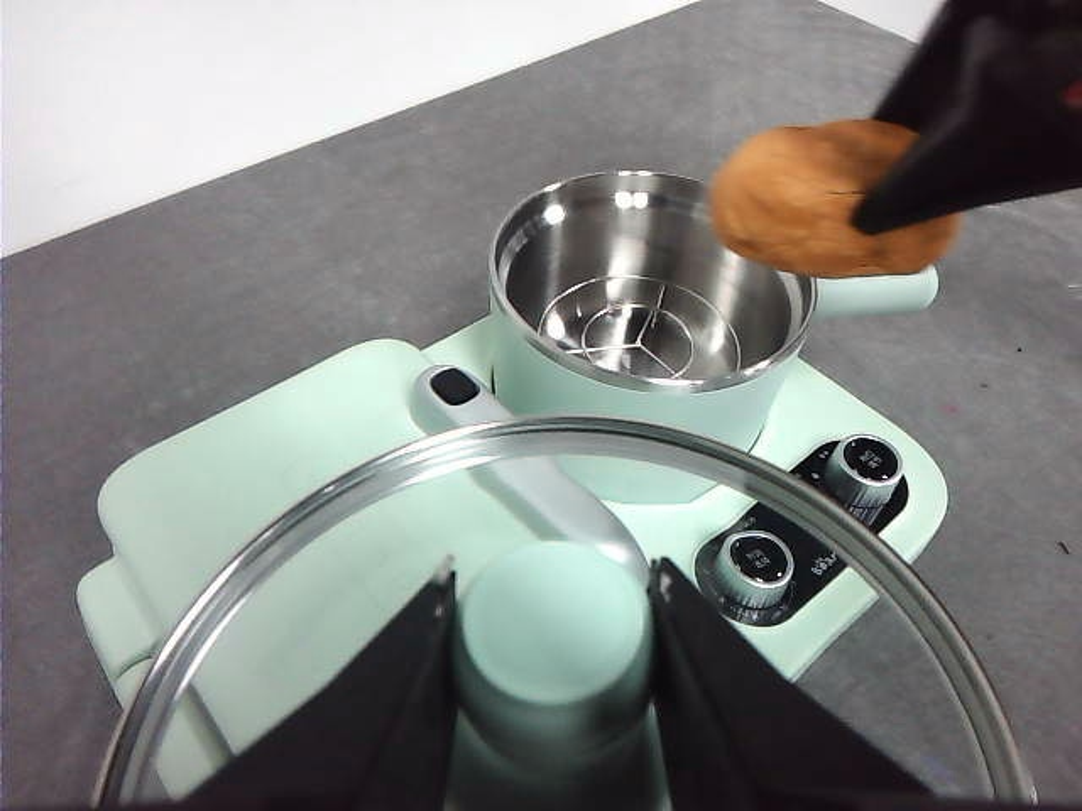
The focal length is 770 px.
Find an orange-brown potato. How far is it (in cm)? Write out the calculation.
Location: (786, 193)
Endpoints: (830, 123), (838, 276)
Size in the image = sqrt((838 - 830)^2 + (276 - 123)^2) = 153 px
Physical size: about 4.5 cm
Depth = focal length * physical size / size in the image = 770 * 4.5 / 153 = 22.6 cm
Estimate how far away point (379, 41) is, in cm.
67.0
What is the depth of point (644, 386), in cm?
32.2
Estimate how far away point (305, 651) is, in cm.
29.5
